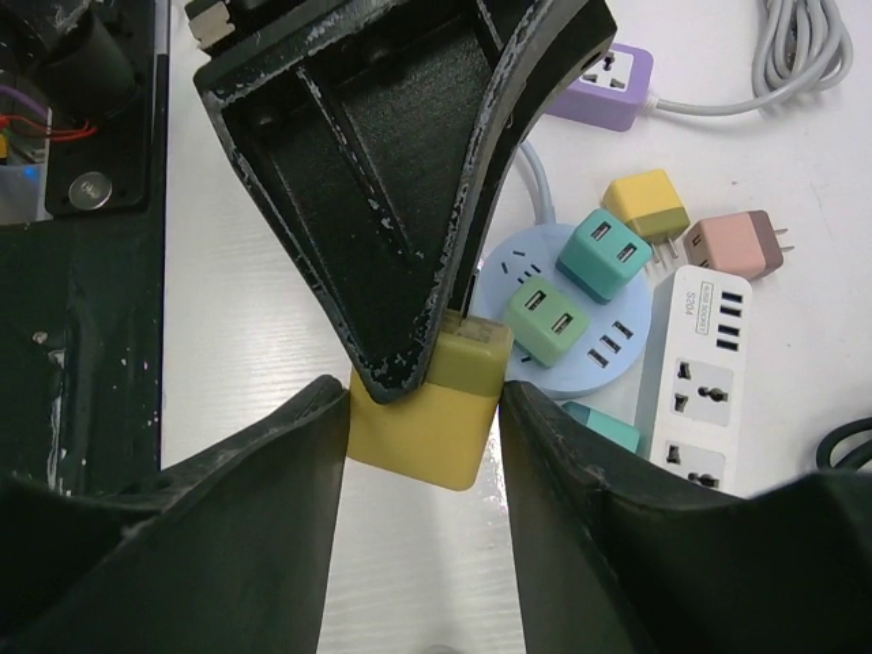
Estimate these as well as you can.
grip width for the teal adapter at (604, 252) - 3.9 cm.
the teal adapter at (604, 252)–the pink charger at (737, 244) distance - 11.6 cm.
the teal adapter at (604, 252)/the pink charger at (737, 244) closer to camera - The teal adapter.
